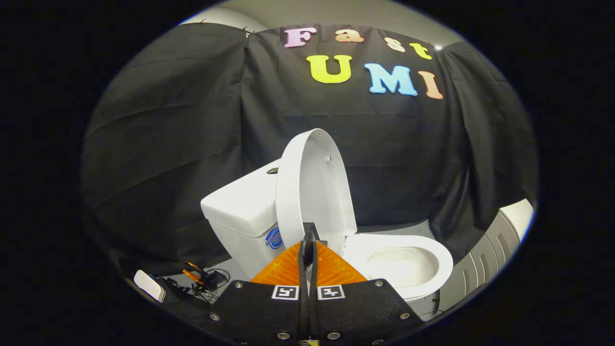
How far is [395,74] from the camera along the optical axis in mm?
785

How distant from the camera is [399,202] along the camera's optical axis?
103.4 cm

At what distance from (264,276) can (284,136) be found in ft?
3.323

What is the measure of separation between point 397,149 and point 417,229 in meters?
0.716

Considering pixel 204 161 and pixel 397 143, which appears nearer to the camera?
pixel 204 161

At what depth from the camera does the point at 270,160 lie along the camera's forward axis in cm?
99.0

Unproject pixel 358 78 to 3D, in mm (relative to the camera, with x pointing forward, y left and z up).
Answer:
(841, -323, 805)

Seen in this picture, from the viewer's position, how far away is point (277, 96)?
893mm

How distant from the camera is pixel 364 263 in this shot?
0.369m

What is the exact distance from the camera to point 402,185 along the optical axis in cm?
100.2

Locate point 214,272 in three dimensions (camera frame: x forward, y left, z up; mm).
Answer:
(595, 551, -599)

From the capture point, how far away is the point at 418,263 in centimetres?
38.6

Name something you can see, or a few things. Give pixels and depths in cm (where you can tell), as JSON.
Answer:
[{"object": "seat", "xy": [444, 262]}, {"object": "tank", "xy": [240, 204], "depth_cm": 19.1}, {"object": "open bowl", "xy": [401, 266], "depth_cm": 41.4}, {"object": "white ribbed cabinet", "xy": [485, 259]}, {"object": "floor", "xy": [228, 266], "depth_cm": 68.1}, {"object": "toilet lid", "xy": [312, 187]}]

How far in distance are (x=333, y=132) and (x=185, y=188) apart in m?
0.947

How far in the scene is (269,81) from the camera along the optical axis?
84.9 centimetres

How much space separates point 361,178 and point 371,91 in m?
0.705

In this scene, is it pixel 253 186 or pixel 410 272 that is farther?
pixel 410 272

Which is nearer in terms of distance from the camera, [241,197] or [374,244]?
[241,197]
